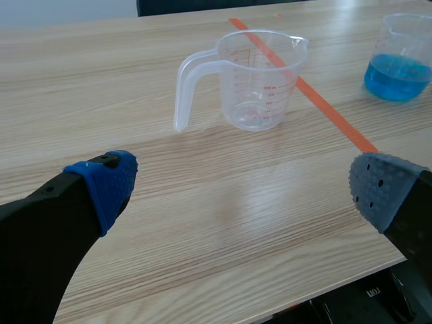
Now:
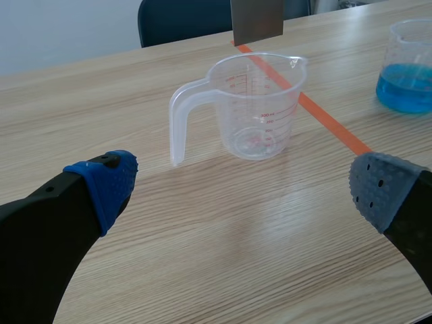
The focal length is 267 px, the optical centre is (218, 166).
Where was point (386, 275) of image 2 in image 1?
[361, 232]
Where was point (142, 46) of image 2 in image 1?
[139, 15]
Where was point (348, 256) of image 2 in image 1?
[331, 215]
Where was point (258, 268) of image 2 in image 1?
[254, 222]
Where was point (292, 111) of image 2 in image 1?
[291, 87]
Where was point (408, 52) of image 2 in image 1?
[397, 44]
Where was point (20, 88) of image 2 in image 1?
[12, 45]
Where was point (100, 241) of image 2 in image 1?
hidden
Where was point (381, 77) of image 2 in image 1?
[371, 65]
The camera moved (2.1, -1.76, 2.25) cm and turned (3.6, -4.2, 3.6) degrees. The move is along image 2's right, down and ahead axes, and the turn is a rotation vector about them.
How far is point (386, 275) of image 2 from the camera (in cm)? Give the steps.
In image 1: (361, 232)
Lens distortion: small
Without the rotation = (361, 232) rotated by (-3.6, 4.2, -3.6) degrees = (395, 243)
Parallax in y = 243 - 275 = -32 px
Pixels from centre = 243 - 166 = 77 px
Depth = (focal length * move down - pixels from centre * move ahead) / parallax = (267 * (-1.76) - 77 * 2.25) / (-32) = (-469.92 - 173.25) / (-32) = -643.17 / (-32) = 20.1 cm
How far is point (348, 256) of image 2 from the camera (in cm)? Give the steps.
In image 1: (331, 215)
Lens distortion: small
Without the rotation = (331, 215) rotated by (-3.6, 4.2, -3.6) degrees = (360, 226)
Parallax in y = 226 - 256 = -30 px
Pixels from centre = 226 - 166 = 60 px
Depth = (focal length * move down - pixels from centre * move ahead) / parallax = (267 * (-1.76) - 60 * 2.25) / (-30) = (-469.92 - 135) / (-30) = -604.92 / (-30) = 20.2 cm
